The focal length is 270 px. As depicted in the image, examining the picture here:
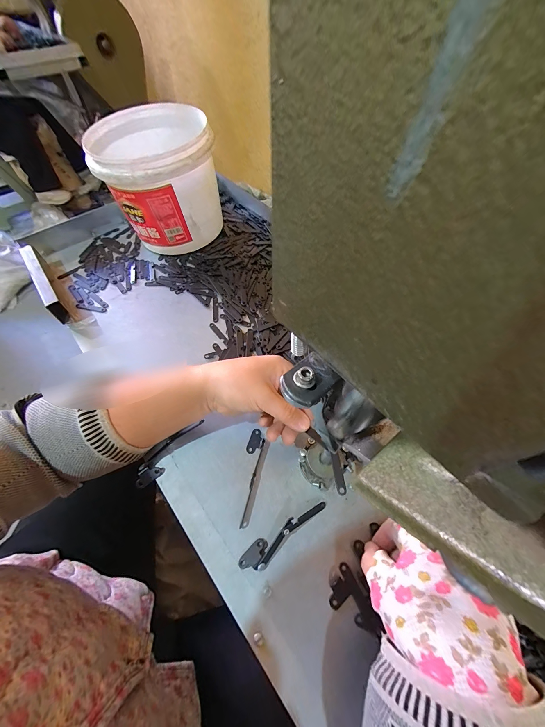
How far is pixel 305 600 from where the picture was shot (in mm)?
242

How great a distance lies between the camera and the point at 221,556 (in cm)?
26.0

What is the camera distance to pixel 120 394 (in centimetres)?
27.1

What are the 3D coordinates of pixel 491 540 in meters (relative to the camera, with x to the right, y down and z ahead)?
(0.069, 0.055, 0.086)

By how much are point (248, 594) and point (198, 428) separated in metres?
0.166

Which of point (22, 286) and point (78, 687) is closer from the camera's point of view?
point (78, 687)

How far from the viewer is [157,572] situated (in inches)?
18.74

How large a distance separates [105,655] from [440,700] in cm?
23.7

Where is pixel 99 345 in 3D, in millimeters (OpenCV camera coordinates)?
(-254, -27, 400)

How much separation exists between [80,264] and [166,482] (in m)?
0.429

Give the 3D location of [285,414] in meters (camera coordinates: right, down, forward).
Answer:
(0.013, 0.049, 0.260)

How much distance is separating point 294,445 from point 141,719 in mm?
242

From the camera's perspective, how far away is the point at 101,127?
42.2 cm

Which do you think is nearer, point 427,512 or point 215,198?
point 427,512

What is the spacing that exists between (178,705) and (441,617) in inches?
11.70

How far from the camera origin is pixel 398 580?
0.609 feet

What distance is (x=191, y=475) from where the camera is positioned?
0.298 meters

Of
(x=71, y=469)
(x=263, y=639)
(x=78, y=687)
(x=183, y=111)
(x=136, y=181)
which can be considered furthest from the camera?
(x=183, y=111)

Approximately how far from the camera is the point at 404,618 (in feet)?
0.561

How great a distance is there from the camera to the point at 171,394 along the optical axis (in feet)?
0.887

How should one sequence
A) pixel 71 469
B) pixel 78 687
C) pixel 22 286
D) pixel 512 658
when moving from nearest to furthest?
pixel 512 658
pixel 78 687
pixel 71 469
pixel 22 286

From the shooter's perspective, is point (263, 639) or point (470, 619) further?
point (263, 639)

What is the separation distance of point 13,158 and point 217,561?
2.445m
